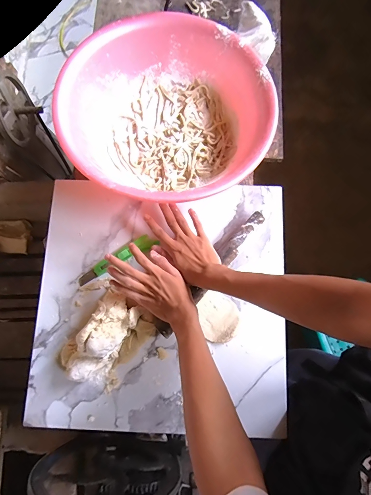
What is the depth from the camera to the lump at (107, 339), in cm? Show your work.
Opposite edges: (135, 306), (77, 382)
Real size across the view ≈ 17.7 cm
Size in pixels = √((135 - 77)² + (382 - 306)²) = 96 px
Focal length ≈ 290 px
Depth = focal length × real size / size in pixels = 290 × 17.7 / 96 = 53.5 cm
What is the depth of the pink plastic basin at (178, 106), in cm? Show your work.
Opposite edges: (52, 106), (278, 106)
Real size across the view ≈ 46.4 cm
Size in pixels = 278 - 52 = 226 px
Depth = focal length × real size / size in pixels = 290 × 46.4 / 226 = 59.5 cm
